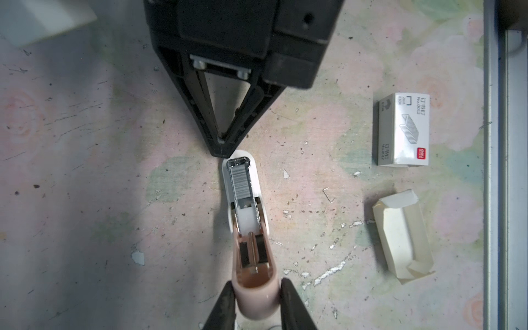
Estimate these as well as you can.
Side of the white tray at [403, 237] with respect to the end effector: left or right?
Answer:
right
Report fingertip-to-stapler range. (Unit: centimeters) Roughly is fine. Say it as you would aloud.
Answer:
five centimetres
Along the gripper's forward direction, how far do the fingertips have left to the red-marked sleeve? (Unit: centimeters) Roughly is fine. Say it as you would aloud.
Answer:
eight centimetres
